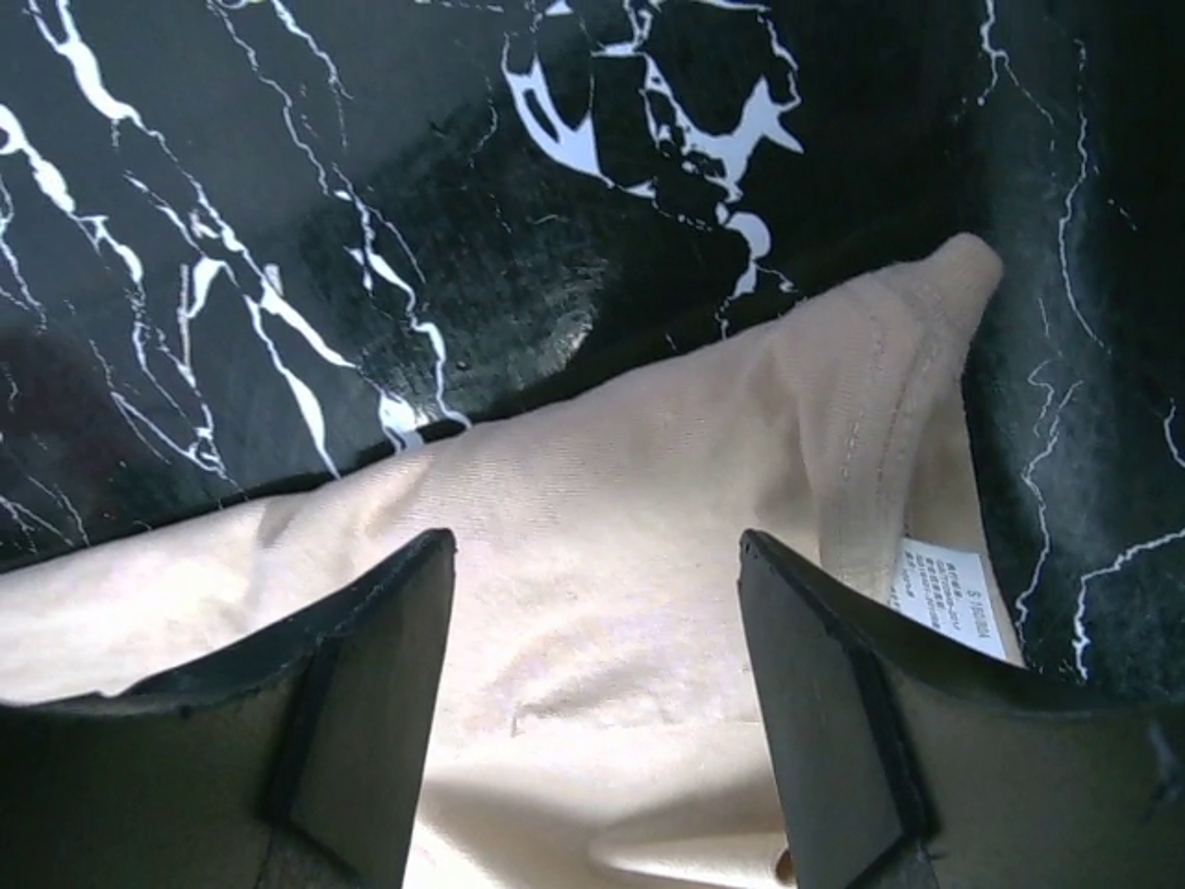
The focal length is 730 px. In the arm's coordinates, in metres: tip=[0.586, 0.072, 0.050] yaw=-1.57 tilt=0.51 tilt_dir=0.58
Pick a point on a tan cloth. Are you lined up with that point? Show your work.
Tan cloth: at (598, 758)
Going straight down, the gripper lands at: (620, 496)
Offset right in the picture ≈ -0.009 m
Offset up in the picture ≈ -0.098 m
Picture right, in the arm's axes = (cos(yaw), sin(yaw)) = (cos(-1.57), sin(-1.57)) = (0.001, -1.000)
Picture up, in the arm's axes = (-sin(yaw), cos(yaw)) = (1.000, 0.001)
Move = offset right × picture right + offset up × picture up = -0.009 × (0.001, -1.000) + (-0.098) × (1.000, 0.001) = (-0.098, 0.009) m
Target = tip + move = (0.586, 0.072) + (-0.098, 0.009) = (0.488, 0.081) m
Distance to move = √((-0.098)² + 0.009²) = 0.098 m
Lined up (within 0.02 m)? 0.098 ≥ 0.02, so no
